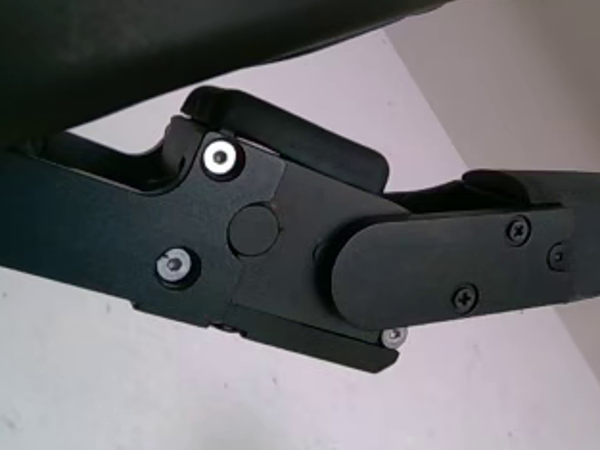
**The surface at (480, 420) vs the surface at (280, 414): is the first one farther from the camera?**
yes

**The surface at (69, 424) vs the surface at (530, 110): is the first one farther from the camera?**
no

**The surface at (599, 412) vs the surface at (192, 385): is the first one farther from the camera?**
yes

